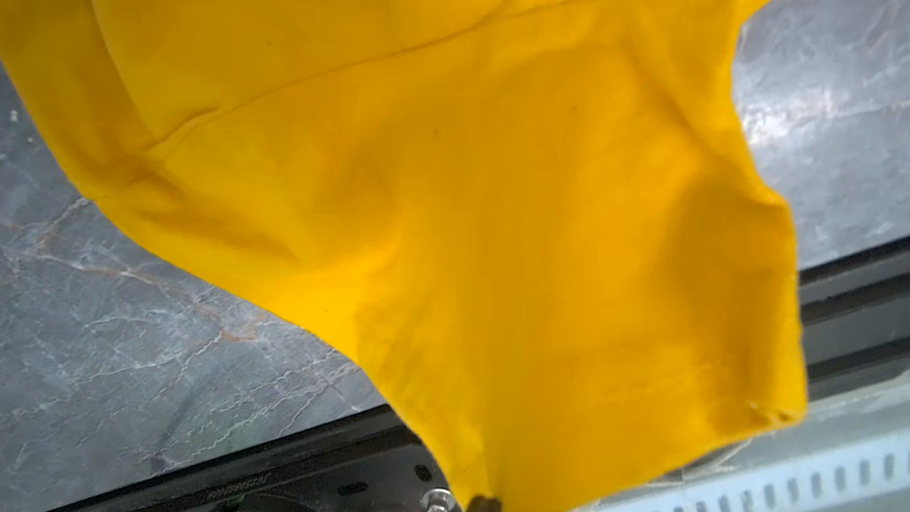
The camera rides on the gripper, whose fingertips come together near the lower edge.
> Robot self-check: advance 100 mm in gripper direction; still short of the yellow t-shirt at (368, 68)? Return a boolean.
false
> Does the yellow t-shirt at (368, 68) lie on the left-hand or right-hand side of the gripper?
left
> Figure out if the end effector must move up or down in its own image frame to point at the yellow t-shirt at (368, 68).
up
